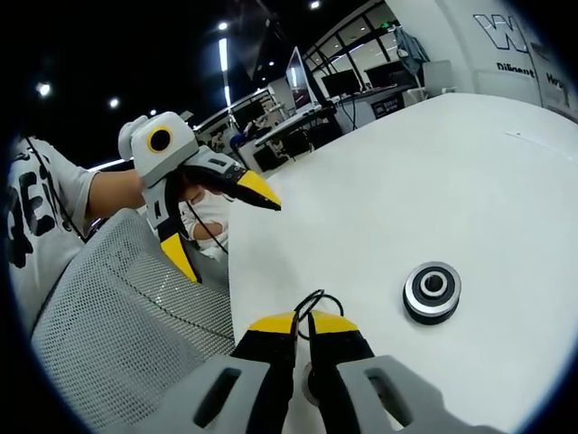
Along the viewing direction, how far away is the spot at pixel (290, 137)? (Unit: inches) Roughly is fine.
126

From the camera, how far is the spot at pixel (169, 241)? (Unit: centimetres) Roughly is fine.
13

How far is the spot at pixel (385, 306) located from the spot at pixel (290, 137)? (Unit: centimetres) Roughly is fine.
346

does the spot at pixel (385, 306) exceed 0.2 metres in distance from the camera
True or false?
False

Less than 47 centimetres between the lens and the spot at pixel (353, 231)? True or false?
True

